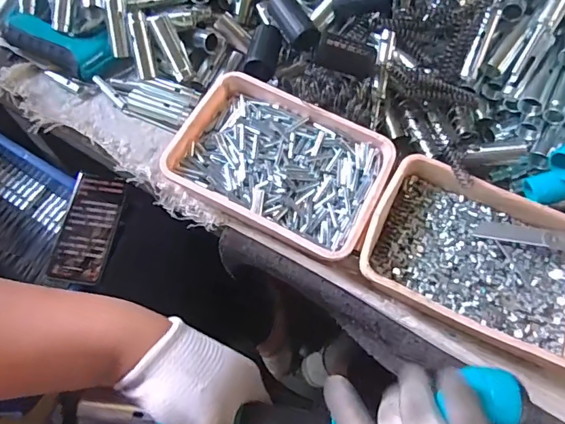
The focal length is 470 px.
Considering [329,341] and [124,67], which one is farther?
[329,341]

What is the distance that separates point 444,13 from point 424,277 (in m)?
0.283

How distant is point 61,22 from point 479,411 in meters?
0.526

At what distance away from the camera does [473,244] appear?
17.83 inches

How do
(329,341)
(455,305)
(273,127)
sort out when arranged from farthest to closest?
(329,341), (273,127), (455,305)

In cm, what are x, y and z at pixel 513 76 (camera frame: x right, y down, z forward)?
(23.9, -14.2, 47.2)

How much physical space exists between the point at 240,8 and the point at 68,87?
212 millimetres

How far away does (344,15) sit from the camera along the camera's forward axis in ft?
1.706

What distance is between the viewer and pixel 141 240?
600 mm

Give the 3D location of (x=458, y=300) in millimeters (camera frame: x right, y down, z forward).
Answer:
(158, 78, 430)

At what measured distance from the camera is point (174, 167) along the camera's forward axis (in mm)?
449

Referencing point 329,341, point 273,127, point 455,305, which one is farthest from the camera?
point 329,341

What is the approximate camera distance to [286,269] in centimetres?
45.0

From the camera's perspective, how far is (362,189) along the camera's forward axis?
1.495 feet

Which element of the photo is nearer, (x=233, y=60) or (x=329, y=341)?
(x=233, y=60)

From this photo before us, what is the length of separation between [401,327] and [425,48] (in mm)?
292

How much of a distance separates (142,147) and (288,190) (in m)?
0.164

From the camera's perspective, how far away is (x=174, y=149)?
1.477 ft

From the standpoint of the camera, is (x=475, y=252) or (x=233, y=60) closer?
(x=475, y=252)

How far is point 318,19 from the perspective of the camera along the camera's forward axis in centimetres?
50.3

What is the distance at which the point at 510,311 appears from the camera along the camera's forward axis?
43.1cm

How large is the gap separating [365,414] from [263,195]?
8.21 inches

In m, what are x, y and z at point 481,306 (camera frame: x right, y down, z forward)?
(0.178, 0.083, 0.429)
